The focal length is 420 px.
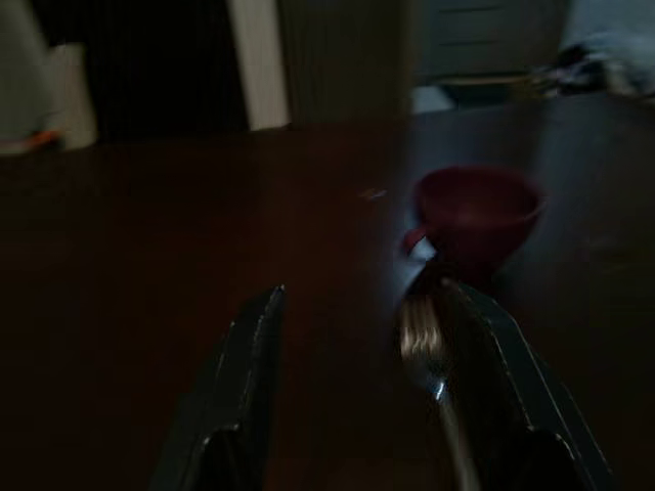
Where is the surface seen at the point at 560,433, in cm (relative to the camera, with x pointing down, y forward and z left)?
(2.9, 6.5, -3.5)

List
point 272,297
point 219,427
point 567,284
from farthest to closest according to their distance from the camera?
point 567,284
point 272,297
point 219,427

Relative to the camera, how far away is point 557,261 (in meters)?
0.337

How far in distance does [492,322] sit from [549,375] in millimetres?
14

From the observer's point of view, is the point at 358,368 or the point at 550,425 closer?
the point at 550,425

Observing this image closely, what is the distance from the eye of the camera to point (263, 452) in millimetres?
78

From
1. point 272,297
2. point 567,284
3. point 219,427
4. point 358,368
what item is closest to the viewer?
point 219,427

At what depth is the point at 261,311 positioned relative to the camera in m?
0.090

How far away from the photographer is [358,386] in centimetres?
24.4

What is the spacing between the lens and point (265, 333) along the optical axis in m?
0.084

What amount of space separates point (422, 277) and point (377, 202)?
131 millimetres

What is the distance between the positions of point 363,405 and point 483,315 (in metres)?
0.163

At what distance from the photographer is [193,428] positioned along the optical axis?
66mm

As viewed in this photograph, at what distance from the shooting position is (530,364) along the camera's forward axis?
0.075m

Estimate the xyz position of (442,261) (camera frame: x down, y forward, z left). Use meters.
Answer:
(0.011, 0.313, -0.083)

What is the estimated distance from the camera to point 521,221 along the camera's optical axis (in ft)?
0.902

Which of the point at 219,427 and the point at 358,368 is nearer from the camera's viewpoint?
the point at 219,427

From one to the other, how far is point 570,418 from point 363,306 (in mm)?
239

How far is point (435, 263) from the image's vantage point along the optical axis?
319mm

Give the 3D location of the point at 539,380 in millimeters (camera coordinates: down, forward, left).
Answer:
(23, 72, -36)

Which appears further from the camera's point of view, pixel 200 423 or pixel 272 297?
pixel 272 297
